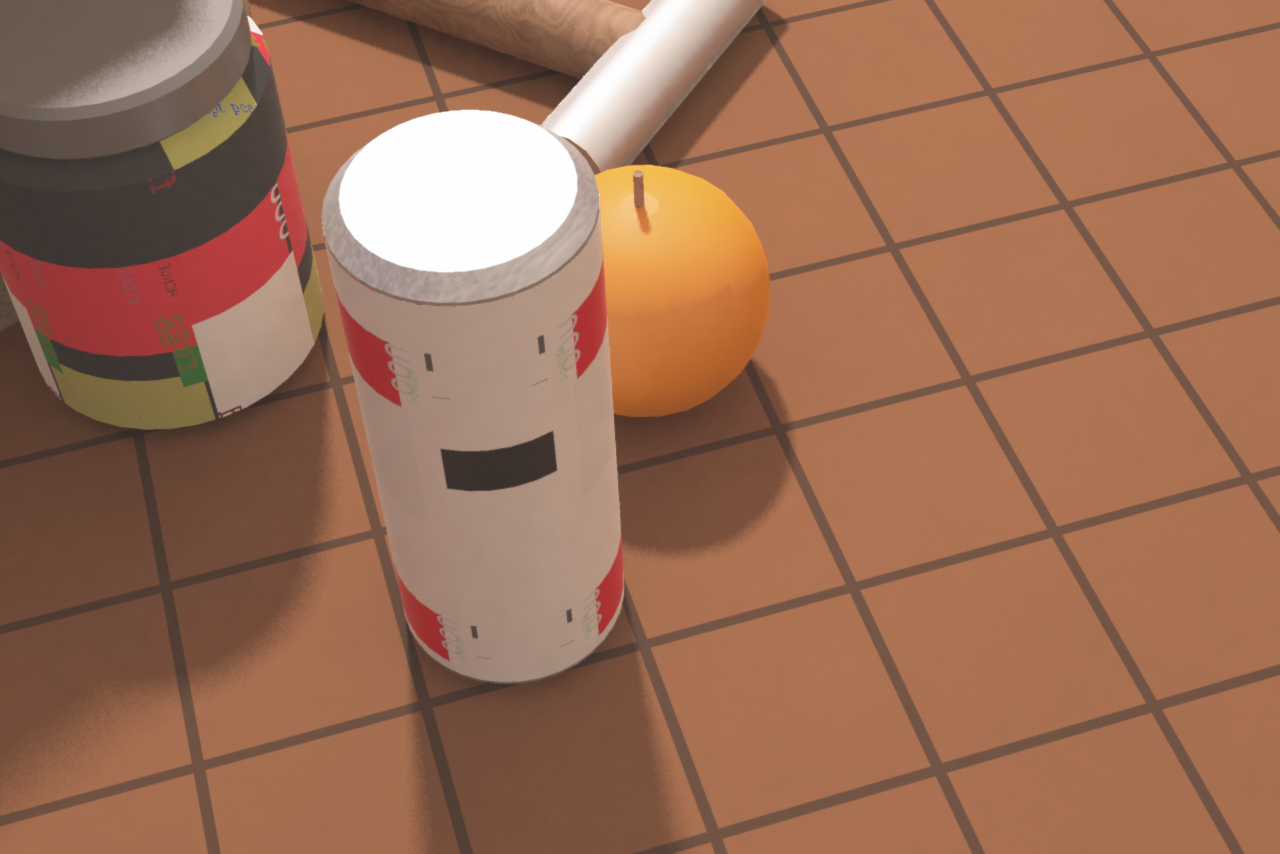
The vector from the can at 484,386 to the surface at 1084,607 has a length of 171 millimetres.
The surface at 368,468 and the surface at 291,426 sit about 26 millimetres from each other.
distance from the surface at 258,54 to the surface at 135,350 is roughly 79 millimetres
Between the surface at 135,350 and the can at 484,386, the one that comes first in depth is the can at 484,386.
From the viewpoint of this photo, the surface at 194,587 is 473 millimetres away.
The Euclidean distance from the surface at 11,708 to the surface at 194,587 measures 51 millimetres.
Along the camera's viewing axis, the surface at 368,468 is 496 millimetres out.
